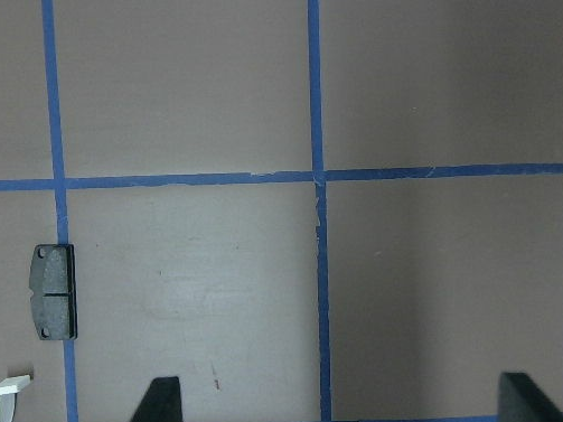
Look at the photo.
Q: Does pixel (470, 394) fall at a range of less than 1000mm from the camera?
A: yes
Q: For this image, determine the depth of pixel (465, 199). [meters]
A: Pixel (465, 199) has a depth from the camera of 0.480m.
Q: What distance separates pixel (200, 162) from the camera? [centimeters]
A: Pixel (200, 162) appears at a camera distance of 48.2cm.
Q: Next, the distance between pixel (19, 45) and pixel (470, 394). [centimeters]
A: The actual distance between pixel (19, 45) and pixel (470, 394) is close to 53.3cm.
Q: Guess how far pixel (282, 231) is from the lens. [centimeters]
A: The z-distance from the camera to pixel (282, 231) is 48.6cm.
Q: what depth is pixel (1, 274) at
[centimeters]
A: The estimated depth of pixel (1, 274) from the camera is 49.6cm.
